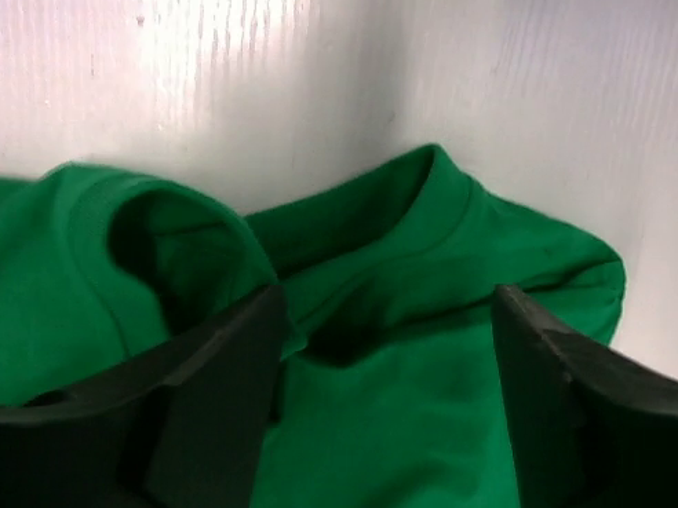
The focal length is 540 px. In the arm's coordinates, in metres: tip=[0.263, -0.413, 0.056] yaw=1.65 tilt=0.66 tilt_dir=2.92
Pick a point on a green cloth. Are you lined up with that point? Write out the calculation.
Green cloth: at (91, 263)
Where the gripper would land, going straight down: (363, 252)
Error right in the image ≈ -0.081 m
Error up in the image ≈ 0.005 m (measured parallel to the ground, though from here the point appears below the landing spot)
Image right, in the arm's axes = (cos(yaw), sin(yaw)) = (cos(1.65), sin(1.65)) = (-0.079, 0.997)
Image up, in the arm's axes = (-sin(yaw), cos(yaw)) = (-0.997, -0.079)
Move = error right × image right + error up × image up = -0.081 × (-0.079, 0.997) + 0.005 × (-0.997, -0.079) = (0.001, -0.081) m
Target = tip + move = (0.263, -0.413) + (0.001, -0.081) = (0.264, -0.494) m
Distance to move = √(0.001² + (-0.081)²) = 0.081 m
Lined up (within 0.02 m)? 0.081 ≥ 0.02, so no
